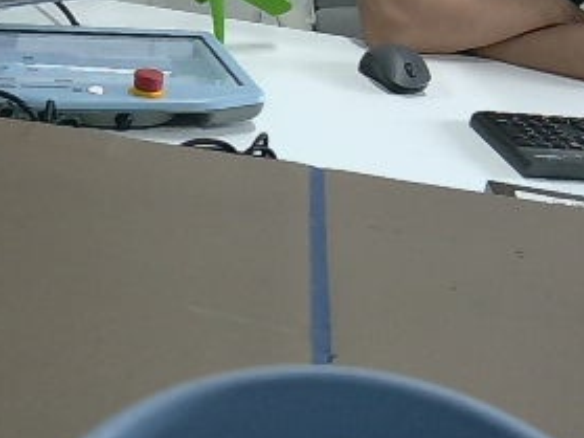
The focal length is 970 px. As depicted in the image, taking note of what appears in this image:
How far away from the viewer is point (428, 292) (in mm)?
535

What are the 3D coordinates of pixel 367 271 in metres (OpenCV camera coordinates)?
(0.041, 0.029, 0.542)

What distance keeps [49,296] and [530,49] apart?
0.997 metres

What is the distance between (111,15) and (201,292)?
792 millimetres

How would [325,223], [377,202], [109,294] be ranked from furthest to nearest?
1. [377,202]
2. [325,223]
3. [109,294]

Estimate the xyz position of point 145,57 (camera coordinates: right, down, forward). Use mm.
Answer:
(-157, -172, 1022)

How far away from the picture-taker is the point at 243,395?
0.674ft

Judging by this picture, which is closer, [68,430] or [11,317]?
[68,430]

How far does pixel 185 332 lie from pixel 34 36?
65.5 centimetres

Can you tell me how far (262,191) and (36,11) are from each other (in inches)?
24.71

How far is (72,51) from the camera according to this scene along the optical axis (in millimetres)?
1002

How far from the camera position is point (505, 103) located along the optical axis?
1.173 m

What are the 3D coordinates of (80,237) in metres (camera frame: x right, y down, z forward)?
(-0.115, 0.010, 0.519)

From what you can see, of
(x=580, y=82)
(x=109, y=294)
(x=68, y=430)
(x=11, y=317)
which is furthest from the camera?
(x=580, y=82)

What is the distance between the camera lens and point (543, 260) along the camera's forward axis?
0.593m

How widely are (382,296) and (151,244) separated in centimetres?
12.8

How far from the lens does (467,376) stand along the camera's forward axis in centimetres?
47.0

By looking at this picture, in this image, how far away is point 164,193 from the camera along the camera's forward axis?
1.918 ft

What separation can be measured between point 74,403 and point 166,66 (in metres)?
0.653

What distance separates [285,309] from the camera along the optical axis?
49.4 cm

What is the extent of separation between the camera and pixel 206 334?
460 millimetres

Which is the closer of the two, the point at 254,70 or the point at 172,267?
the point at 172,267

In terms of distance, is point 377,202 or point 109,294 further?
point 377,202
